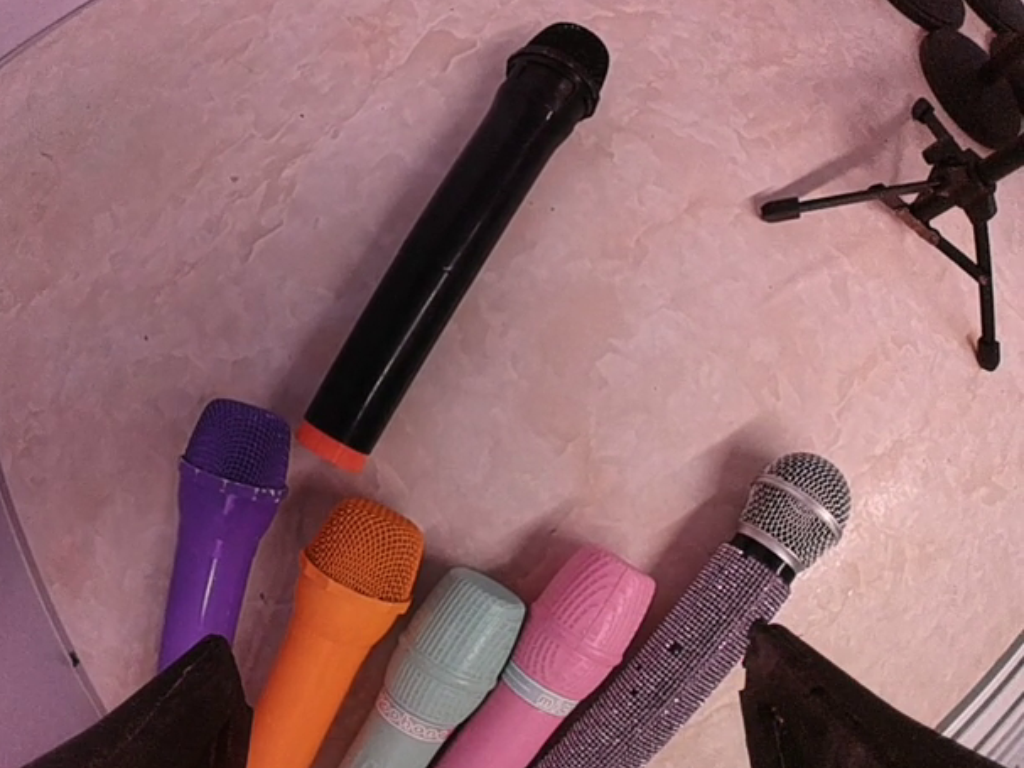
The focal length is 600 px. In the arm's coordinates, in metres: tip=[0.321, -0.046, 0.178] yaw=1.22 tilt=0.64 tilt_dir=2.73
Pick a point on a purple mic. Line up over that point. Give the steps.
Purple mic: at (797, 510)
Spot straight below the gripper: (475, 556)
Error right in the picture ≈ 0.136 m
Error up in the picture ≈ 0.013 m
Picture right, in the arm's axes = (cos(yaw), sin(yaw)) = (cos(1.22), sin(1.22)) = (0.344, 0.939)
Picture up, in the arm's axes = (-sin(yaw), cos(yaw)) = (-0.939, 0.344)
Move = error right × picture right + error up × picture up = 0.136 × (0.344, 0.939) + 0.013 × (-0.939, 0.344) = (0.035, 0.132) m
Target = tip + move = (0.321, -0.046) + (0.035, 0.132) = (0.356, 0.086) m
Distance to move = √(0.035² + 0.132²) = 0.137 m
Already lined up (within 0.02 m)? 0.137 ≥ 0.02, so no
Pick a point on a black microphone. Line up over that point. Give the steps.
Black microphone: at (549, 91)
Spot straight below the gripper: (475, 556)
Error right in the picture ≈ 0.038 m
Error up in the picture ≈ 0.208 m
Picture right, in the arm's axes = (cos(yaw), sin(yaw)) = (cos(1.22), sin(1.22)) = (0.344, 0.939)
Picture up, in the arm's axes = (-sin(yaw), cos(yaw)) = (-0.939, 0.344)
Move = error right × picture right + error up × picture up = 0.038 × (0.344, 0.939) + 0.208 × (-0.939, 0.344) = (-0.182, 0.107) m
Target = tip + move = (0.321, -0.046) + (-0.182, 0.107) = (0.139, 0.061) m
Distance to move = √((-0.182)² + 0.107²) = 0.211 m
Already lined up (within 0.02 m)? 0.211 ≥ 0.02, so no
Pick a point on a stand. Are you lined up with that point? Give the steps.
Stand: at (962, 179)
Spot straight below the gripper: (475, 556)
Error right in the picture ≈ 0.270 m
Error up in the picture ≈ 0.176 m
Picture right, in the arm's axes = (cos(yaw), sin(yaw)) = (cos(1.22), sin(1.22)) = (0.344, 0.939)
Picture up, in the arm's axes = (-sin(yaw), cos(yaw)) = (-0.939, 0.344)
Move = error right × picture right + error up × picture up = 0.270 × (0.344, 0.939) + 0.176 × (-0.939, 0.344) = (-0.072, 0.314) m
Target = tip + move = (0.321, -0.046) + (-0.072, 0.314) = (0.249, 0.268) m
Distance to move = √((-0.072)² + 0.314²) = 0.322 m
Lined up (within 0.02 m)? 0.322 ≥ 0.02, so no
